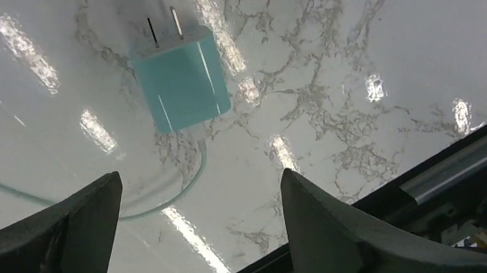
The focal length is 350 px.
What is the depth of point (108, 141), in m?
0.207
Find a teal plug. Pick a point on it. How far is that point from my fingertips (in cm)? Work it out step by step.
Where the fingertips would meet: pixel (199, 179), depth ≈ 14.9 cm
Teal plug: pixel (179, 73), depth ≈ 16.9 cm
Ahead = object depth - fingertip depth = 16.9 - 14.9 = 2.0 cm
Right of the fingertips ≈ -1.0 cm
Down from the fingertips ≈ -4.8 cm
Distance = √(ahead² + right² + down²) = √(2.0² + (-1.0)² + (-4.8)²) = 5.3 cm
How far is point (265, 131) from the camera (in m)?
0.232
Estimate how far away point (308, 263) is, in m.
0.109
